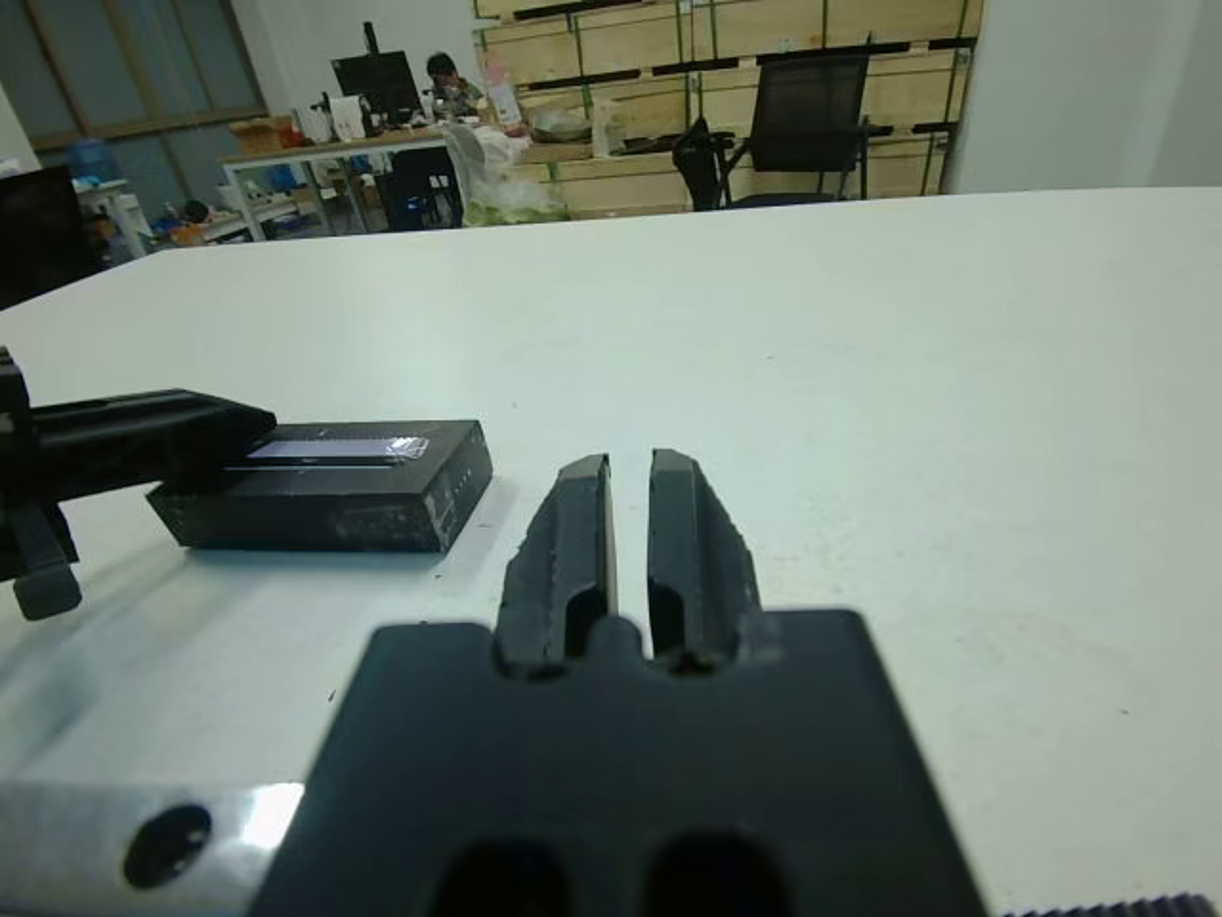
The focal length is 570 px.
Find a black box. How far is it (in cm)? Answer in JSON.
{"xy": [396, 486], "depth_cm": 20.6}
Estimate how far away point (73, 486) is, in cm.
18.3
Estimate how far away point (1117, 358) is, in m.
0.286
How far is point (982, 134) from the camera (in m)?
1.967
